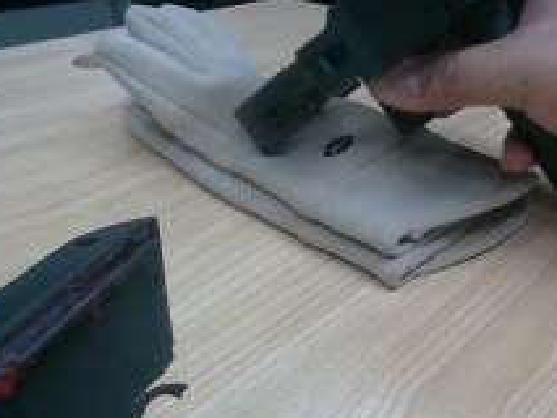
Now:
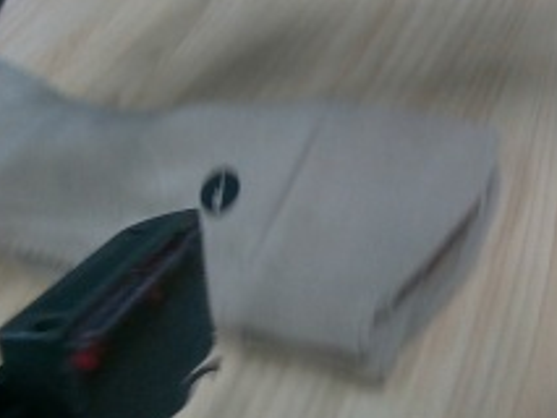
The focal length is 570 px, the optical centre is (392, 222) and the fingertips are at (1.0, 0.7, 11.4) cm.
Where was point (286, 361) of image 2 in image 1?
[331, 258]
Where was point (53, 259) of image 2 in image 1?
[208, 156]
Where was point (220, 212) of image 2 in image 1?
[333, 154]
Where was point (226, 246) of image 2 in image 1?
[327, 169]
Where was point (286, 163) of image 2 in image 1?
[383, 147]
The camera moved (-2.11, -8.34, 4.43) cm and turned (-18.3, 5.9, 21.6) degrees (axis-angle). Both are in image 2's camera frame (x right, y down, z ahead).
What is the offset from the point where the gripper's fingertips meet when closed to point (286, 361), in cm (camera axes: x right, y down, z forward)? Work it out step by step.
Match in image 1: (331, 258)
Lens distortion: small
With the camera's turn undone = (331, 258) rotated by (18.3, -5.9, -21.6) degrees = (253, 109)
Shift in y = 109 - 361 = -252 px
Pixels from centre = 109 - 222 = -113 px
Depth = (focal length * move down - pixels from centre * move ahead) / shift = (570 * (-8.34) - (-113) * 4.43) / (-252) = (-4753.8 - (-500.59)) / (-252) = -4253.21 / (-252) = 16.9 cm
Right of the camera = (x - centre x) * depth / focal length = (286 - 392) * 16.9 / 570 = -3.1 cm
Down from the camera = (y - centre y) * depth / focal length = (361 - 222) * 16.9 / 570 = 4.1 cm
From the fingertips = (right, down, depth) - fingertips = (-3.1, 4.1, 16.9) - (1.0, 0.7, 11.4) = (-4.1, 3.4, 5.5) cm
Would the fingertips close on that exact spot? no
